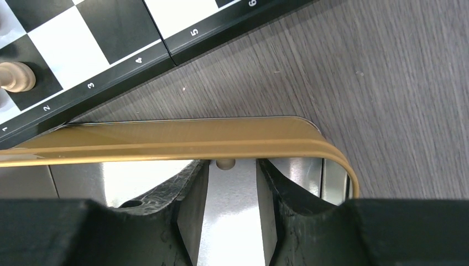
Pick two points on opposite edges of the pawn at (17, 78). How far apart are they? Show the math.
True size ~ 1.6 cm
Opposite edges: (17, 62), (17, 92)
Size in the image = 92 - 62 = 30 px
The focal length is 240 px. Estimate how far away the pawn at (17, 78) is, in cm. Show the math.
Distance = focal length * true size / size in the image = 240 * 1.6 / 30 = 12.8 cm
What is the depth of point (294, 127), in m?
0.125
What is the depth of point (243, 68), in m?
0.140
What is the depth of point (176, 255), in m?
0.069
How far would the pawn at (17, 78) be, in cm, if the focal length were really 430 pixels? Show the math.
Distance = focal length * true size / size in the image = 430 * 1.6 / 30 = 22.9 cm
